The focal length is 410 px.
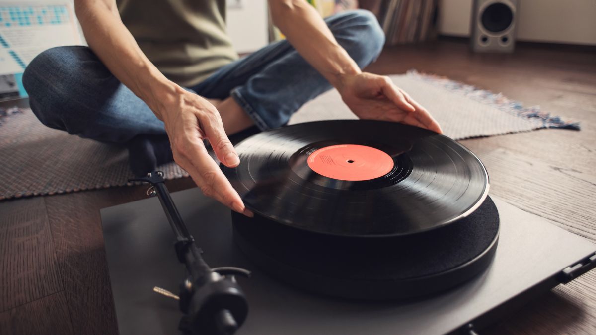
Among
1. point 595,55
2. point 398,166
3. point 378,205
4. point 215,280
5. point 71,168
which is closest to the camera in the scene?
point 215,280

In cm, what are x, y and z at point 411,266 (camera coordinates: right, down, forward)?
(14, 12, 50)

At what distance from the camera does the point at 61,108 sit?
98 cm

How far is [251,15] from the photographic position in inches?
122

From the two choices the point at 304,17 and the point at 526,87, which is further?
the point at 526,87

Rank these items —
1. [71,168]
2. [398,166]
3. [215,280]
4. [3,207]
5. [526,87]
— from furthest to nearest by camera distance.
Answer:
1. [526,87]
2. [71,168]
3. [3,207]
4. [398,166]
5. [215,280]

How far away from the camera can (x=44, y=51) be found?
3.30ft

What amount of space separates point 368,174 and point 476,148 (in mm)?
746

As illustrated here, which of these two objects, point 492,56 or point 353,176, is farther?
point 492,56

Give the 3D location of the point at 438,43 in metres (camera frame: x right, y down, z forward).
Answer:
(1.21, -1.07, 3.49)

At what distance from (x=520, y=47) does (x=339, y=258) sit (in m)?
3.12

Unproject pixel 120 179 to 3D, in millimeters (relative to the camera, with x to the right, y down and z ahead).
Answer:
(-489, 33, 1118)

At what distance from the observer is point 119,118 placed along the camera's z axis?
41.4 inches

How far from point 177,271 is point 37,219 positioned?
23.0 inches

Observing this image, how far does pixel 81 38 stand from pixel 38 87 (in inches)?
60.8

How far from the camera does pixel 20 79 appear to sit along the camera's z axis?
2.13 m

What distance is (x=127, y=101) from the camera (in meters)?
1.07

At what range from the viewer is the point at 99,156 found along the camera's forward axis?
1.30 m

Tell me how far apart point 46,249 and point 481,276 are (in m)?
0.78

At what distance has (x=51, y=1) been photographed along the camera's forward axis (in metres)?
2.12

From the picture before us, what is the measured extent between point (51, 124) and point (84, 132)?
102 millimetres

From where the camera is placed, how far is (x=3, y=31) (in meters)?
2.05

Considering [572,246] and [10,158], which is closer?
[572,246]
